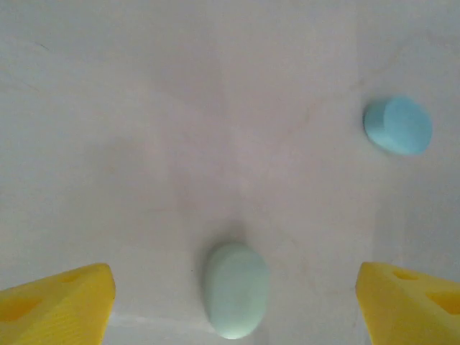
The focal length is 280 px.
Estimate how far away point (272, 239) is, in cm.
21.8
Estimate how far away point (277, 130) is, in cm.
21.4
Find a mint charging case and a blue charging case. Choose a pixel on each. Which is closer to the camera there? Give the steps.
Mint charging case: at (236, 290), depth ≈ 18.9 cm
Blue charging case: at (397, 126), depth ≈ 22.5 cm
Compare the depths: 18.9 < 22.5
Closer: mint charging case
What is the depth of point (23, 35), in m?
0.154
